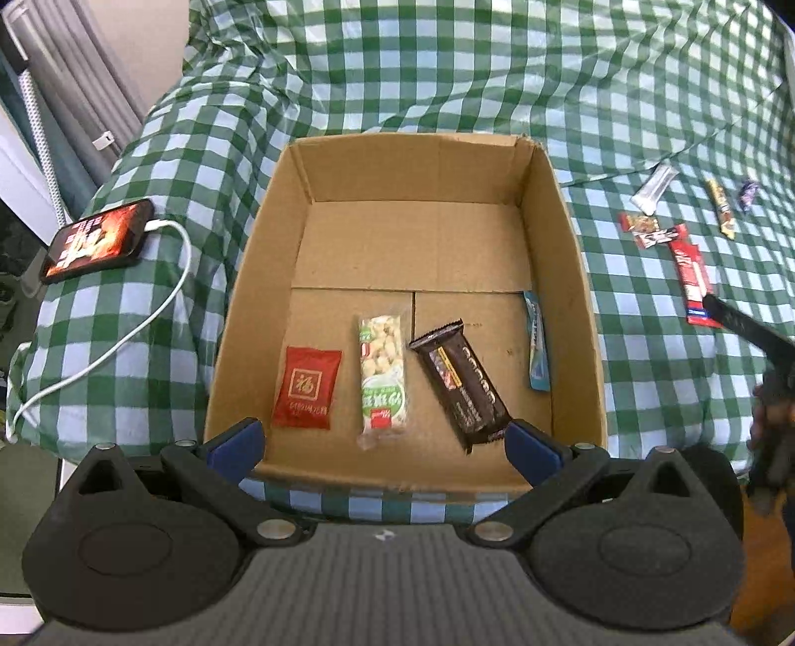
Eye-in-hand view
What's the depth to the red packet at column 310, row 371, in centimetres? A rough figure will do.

approx. 34 cm

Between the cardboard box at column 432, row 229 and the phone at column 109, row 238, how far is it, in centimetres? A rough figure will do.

approx. 35 cm

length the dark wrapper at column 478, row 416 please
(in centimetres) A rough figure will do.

approx. 11 cm

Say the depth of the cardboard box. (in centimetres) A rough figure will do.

approx. 41 cm

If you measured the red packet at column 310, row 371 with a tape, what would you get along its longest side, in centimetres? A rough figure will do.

approx. 8 cm

